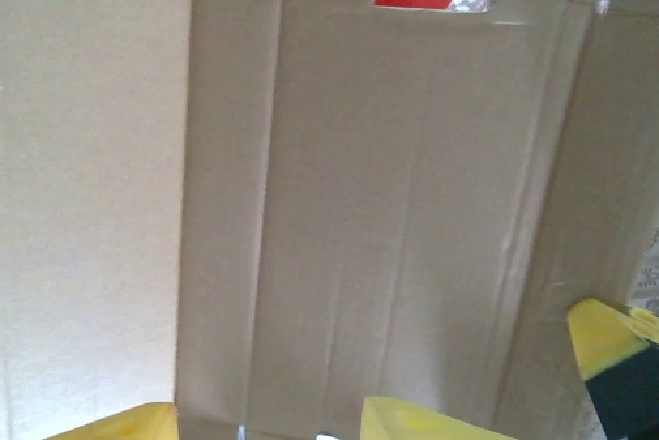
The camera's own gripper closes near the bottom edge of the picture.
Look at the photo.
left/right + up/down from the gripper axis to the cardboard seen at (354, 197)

right: 5.2 centimeters, down: 3.7 centimeters

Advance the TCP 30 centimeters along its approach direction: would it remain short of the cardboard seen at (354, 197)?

no

